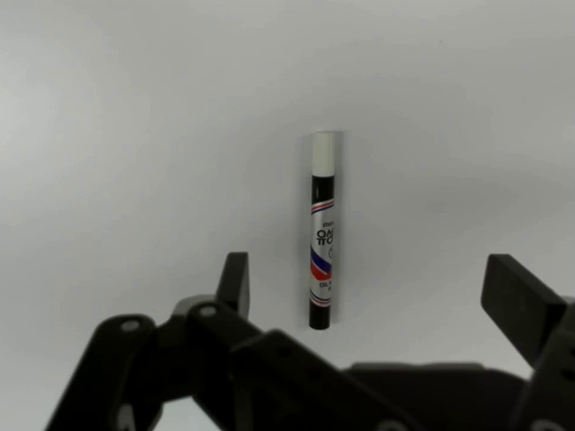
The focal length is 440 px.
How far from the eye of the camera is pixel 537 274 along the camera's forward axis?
31.9 centimetres

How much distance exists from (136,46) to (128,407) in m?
0.252

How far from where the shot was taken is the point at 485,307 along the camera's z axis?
0.525 ft

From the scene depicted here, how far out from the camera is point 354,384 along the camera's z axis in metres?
0.080

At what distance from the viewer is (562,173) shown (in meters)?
0.296

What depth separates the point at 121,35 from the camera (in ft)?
0.914

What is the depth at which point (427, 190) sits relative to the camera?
0.992 ft

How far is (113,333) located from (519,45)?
0.929 feet

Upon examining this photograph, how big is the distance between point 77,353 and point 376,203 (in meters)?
0.264

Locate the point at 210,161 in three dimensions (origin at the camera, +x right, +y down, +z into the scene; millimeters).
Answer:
(-53, -37, 301)

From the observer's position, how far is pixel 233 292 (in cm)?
12.8

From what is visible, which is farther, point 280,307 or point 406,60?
point 280,307

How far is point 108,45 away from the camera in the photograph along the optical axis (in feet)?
0.921

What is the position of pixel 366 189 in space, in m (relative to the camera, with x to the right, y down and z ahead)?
(0.055, -0.018, 0.304)

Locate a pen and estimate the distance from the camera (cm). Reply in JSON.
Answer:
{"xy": [323, 239], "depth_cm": 30.3}

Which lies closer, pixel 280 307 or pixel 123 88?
pixel 123 88

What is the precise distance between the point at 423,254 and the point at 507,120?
10.5 cm

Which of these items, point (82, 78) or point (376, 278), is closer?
point (82, 78)

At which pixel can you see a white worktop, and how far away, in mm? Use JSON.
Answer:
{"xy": [81, 179], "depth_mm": 308}
